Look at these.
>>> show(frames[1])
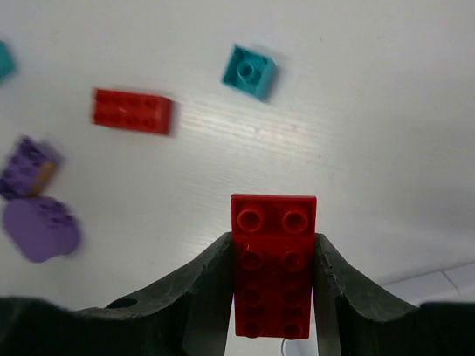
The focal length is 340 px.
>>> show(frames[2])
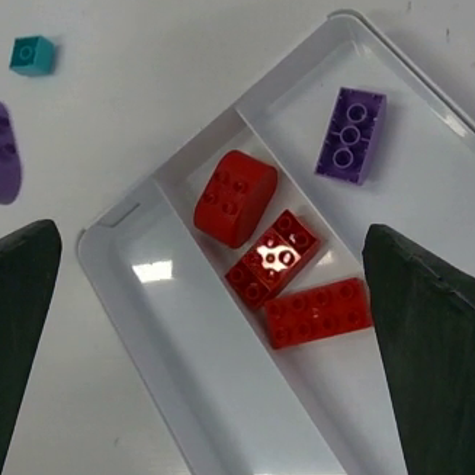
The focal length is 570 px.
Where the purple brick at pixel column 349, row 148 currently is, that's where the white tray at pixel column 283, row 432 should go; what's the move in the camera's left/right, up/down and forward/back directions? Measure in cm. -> right 4.4 cm / up 18.4 cm / forward 1.2 cm
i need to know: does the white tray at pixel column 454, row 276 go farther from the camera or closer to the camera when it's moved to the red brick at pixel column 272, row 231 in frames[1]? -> closer
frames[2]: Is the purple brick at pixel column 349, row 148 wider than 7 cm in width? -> no
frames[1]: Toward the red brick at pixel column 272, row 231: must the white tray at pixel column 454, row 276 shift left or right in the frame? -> left
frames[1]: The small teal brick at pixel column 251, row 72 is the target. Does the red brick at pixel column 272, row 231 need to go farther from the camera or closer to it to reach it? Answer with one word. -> farther
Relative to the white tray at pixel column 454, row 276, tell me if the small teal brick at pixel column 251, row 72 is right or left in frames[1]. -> left
